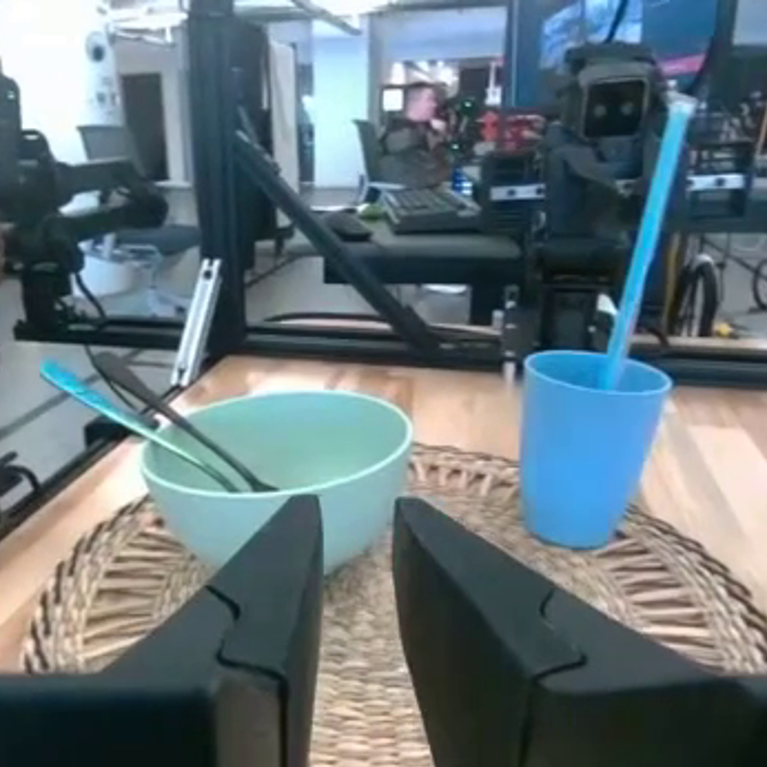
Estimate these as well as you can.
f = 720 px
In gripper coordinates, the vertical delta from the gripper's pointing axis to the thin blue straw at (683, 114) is 6.6cm up.
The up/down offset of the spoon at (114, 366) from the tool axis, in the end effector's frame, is 8.7cm down.
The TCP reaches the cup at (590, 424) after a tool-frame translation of 14.9cm to the right, 9.3cm down and 26.5cm forward.
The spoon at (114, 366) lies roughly 38.0cm from the fingertips.
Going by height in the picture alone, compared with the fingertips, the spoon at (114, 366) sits higher.
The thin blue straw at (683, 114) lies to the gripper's right.
